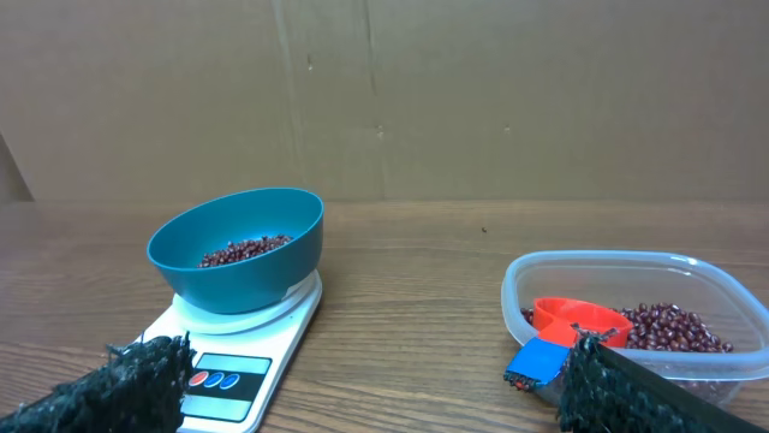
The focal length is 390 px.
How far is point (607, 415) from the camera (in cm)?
8.2
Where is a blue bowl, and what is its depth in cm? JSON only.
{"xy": [236, 288], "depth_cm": 32.3}
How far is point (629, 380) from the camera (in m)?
0.074
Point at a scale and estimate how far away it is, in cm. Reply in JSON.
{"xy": [244, 343], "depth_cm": 34.0}
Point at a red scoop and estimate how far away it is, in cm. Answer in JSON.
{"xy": [598, 322], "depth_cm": 28.1}
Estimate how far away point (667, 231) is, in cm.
47.3
